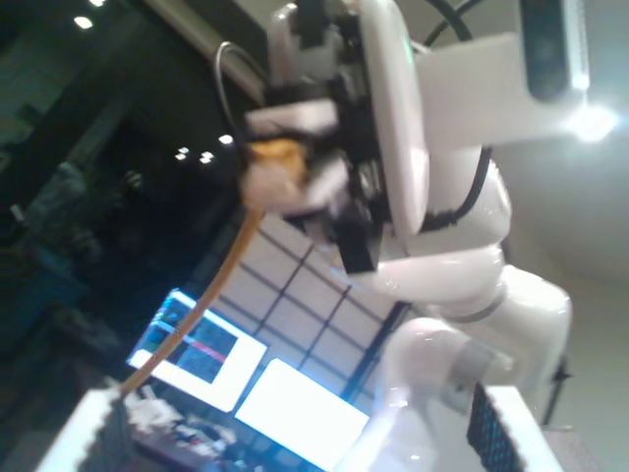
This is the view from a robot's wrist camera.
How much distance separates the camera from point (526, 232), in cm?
354 cm.

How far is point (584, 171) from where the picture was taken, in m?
2.73 m.

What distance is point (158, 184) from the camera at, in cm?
271 cm.

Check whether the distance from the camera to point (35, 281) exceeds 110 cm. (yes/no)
Yes.

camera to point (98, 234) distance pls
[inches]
104 in.

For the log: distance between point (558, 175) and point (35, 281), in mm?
2403 mm.

